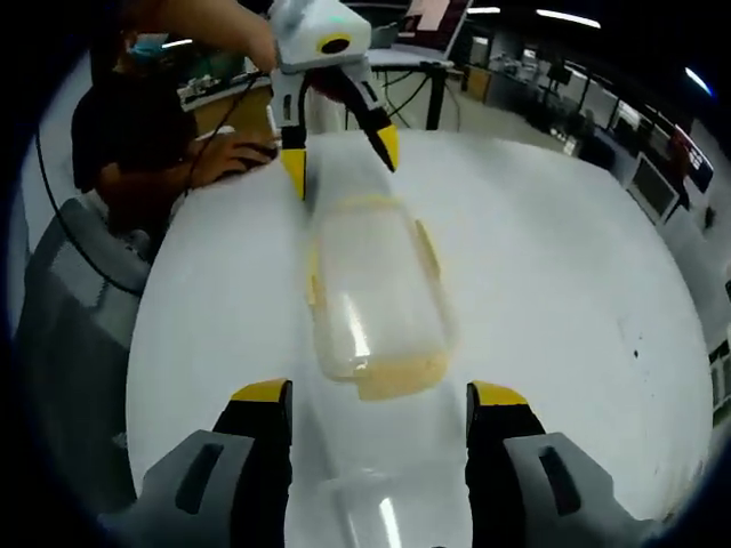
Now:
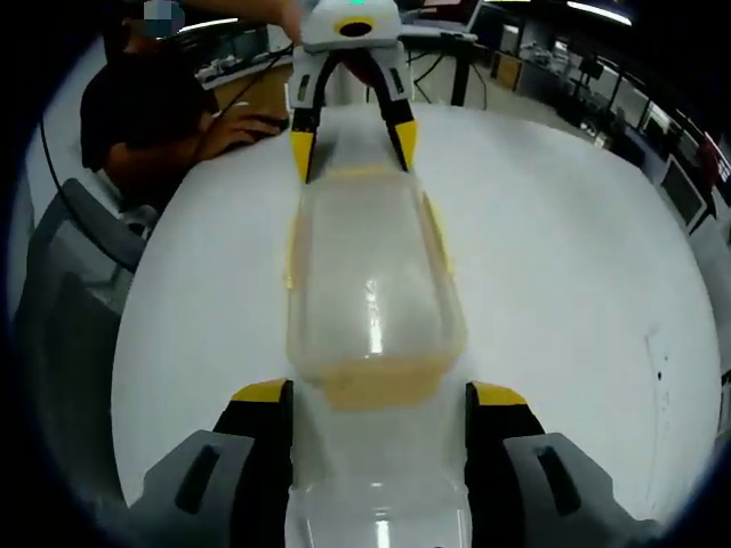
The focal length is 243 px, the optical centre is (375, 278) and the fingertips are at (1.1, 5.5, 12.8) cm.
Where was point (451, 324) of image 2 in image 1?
[450, 329]
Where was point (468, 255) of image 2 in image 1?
[456, 266]
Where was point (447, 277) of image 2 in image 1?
[442, 287]
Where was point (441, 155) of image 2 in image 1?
[423, 174]
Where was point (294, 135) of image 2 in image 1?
[285, 152]
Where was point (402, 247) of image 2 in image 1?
[398, 262]
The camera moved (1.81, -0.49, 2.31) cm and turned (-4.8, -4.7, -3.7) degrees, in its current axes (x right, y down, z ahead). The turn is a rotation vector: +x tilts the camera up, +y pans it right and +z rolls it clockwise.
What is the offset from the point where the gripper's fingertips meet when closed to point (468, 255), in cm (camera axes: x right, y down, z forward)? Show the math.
Match in image 1: (456, 266)
Lens distortion: too large to triangulate
Depth: about 17.6 cm
Right of the camera: about 7.2 cm
Down from the camera: about -1.8 cm
From the fingertips = (right, down, depth) - fingertips = (7.2, -1.8, 17.6) - (1.1, 5.5, 12.8) = (6.1, -7.3, 4.8) cm
Between the fingers? no
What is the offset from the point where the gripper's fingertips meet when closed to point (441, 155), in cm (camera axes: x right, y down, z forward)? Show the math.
Match in image 1: (423, 174)
Lens distortion: too large to triangulate
Depth: about 24.7 cm
Right of the camera: about 7.6 cm
Down from the camera: about -14.1 cm
From the fingertips = (right, down, depth) - fingertips = (7.6, -14.1, 24.7) - (1.1, 5.5, 12.8) = (6.5, -19.6, 11.9) cm
Between the fingers? no
